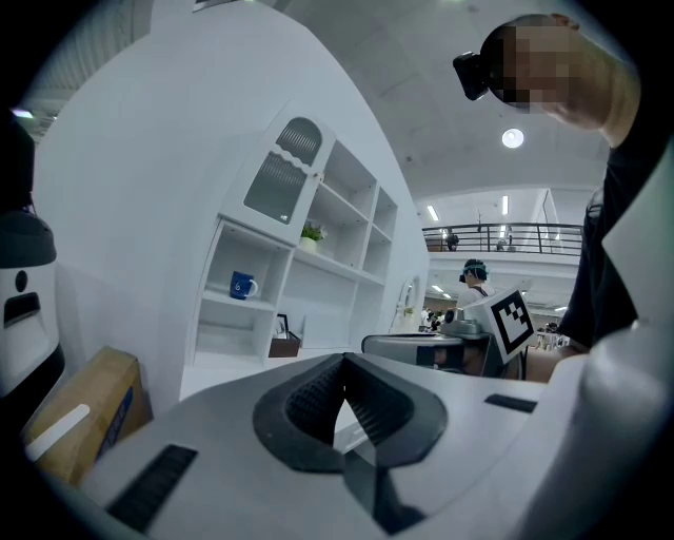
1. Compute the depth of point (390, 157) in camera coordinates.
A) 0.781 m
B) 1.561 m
B) 1.561 m
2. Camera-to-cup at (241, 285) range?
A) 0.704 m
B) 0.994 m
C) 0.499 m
C) 0.499 m
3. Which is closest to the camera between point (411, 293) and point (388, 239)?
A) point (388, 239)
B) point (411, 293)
A) point (388, 239)
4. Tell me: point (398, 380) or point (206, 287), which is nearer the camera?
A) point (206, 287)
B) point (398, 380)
B) point (398, 380)
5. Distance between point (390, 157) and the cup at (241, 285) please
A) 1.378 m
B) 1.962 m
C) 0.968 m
B) 1.962 m
